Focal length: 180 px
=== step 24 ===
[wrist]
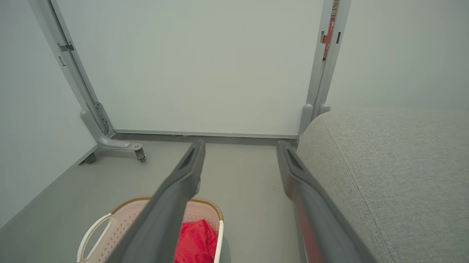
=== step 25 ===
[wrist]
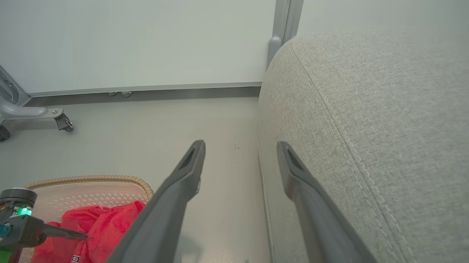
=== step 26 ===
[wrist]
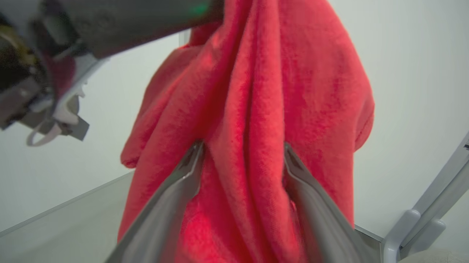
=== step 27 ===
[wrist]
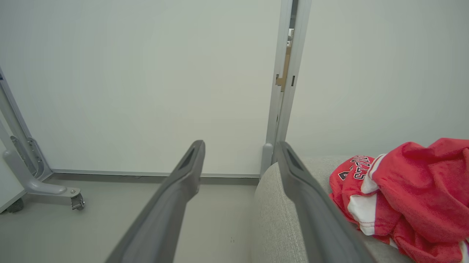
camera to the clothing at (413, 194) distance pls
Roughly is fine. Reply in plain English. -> 20 centimetres from the camera.
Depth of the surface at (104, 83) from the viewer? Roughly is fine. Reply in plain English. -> Roughly 61 centimetres.
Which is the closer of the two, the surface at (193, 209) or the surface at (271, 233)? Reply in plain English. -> The surface at (271, 233).
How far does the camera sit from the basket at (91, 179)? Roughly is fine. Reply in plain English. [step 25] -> Estimated at 33 centimetres.
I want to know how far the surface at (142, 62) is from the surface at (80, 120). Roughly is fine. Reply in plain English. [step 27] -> Close to 35 centimetres.
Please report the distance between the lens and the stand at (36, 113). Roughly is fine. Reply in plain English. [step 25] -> I'd say 57 centimetres.
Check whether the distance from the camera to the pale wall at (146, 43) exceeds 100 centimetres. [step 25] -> no
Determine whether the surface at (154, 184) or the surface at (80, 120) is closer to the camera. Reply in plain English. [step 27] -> The surface at (80, 120) is nearer.
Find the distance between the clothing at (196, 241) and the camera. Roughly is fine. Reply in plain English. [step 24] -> The clothing at (196, 241) sits about 43 centimetres away.
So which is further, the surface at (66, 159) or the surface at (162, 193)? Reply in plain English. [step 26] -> The more distant is the surface at (66, 159).
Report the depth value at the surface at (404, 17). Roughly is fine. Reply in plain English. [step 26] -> I'd say 42 centimetres.
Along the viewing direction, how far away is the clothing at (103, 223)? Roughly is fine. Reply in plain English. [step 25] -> 32 centimetres, roughly.
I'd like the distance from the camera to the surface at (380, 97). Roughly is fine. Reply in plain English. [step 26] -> It's about 50 centimetres away.
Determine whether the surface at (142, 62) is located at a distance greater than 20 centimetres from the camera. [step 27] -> yes
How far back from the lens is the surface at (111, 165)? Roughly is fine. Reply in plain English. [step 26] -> I'd estimate 67 centimetres.
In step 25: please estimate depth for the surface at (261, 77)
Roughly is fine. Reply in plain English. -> Roughly 66 centimetres from the viewpoint.
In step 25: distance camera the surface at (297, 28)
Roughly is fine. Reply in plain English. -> Estimated at 54 centimetres.
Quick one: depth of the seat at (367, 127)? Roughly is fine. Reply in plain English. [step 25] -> About 15 centimetres from the camera.
